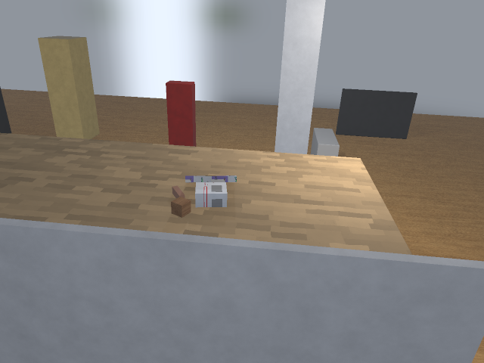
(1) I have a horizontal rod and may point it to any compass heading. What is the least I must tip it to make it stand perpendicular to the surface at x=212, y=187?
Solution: 90°
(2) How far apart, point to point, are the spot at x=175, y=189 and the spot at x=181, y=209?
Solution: 13.5 cm
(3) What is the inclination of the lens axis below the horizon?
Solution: 25°
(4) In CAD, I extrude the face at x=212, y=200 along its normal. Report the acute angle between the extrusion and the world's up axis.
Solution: 90°
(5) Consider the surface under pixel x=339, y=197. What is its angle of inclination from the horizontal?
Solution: 0°
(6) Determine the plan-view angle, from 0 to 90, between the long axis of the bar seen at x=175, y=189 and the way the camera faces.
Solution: 29°
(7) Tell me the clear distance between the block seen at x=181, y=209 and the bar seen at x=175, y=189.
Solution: 3.3 cm
